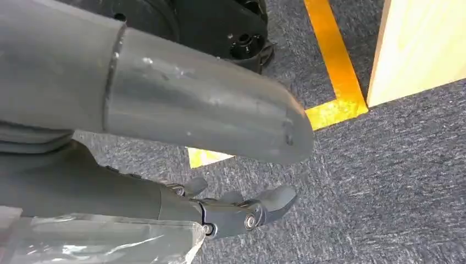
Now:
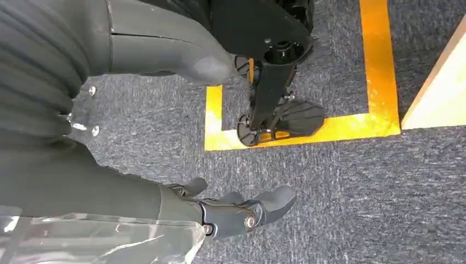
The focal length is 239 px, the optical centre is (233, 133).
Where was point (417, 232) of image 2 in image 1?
[406, 197]
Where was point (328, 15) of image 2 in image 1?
[281, 22]
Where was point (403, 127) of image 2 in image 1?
[369, 105]
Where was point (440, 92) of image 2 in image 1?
[389, 62]
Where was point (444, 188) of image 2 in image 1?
[417, 151]
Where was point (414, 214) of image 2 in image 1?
[399, 181]
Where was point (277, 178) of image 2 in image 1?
[267, 179]
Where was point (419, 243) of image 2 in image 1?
[410, 207]
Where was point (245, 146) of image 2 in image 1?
[230, 155]
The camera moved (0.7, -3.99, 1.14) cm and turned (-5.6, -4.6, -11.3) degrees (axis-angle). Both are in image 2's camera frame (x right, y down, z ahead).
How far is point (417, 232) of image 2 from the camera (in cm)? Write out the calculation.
In image 1: (406, 197)
Lens distortion: small
Without the rotation = (406, 197) rotated by (5.6, 4.6, 11.3) degrees = (417, 211)
Shift in y = 211 - 232 = -21 px
Pixels from centre = 211 - 133 = 78 px
Depth = (focal length * move down - pixels from centre * move ahead) / shift = (239 * (-3.99) - 78 * 1.14) / (-21) = (-953.61 - 88.92) / (-21) = -1042.53 / (-21) = 49.6 cm
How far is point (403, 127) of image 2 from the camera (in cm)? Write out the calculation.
In image 1: (369, 105)
Lens distortion: small
Without the rotation = (369, 105) rotated by (5.6, 4.6, 11.3) degrees = (403, 110)
Shift in y = 110 - 127 = -17 px
Pixels from centre = 110 - 133 = -23 px
Depth = (focal length * move down - pixels from centre * move ahead) / shift = (239 * (-3.99) - (-23) * 1.14) / (-17) = (-953.61 - (-26.22)) / (-17) = -927.39 / (-17) = 54.6 cm
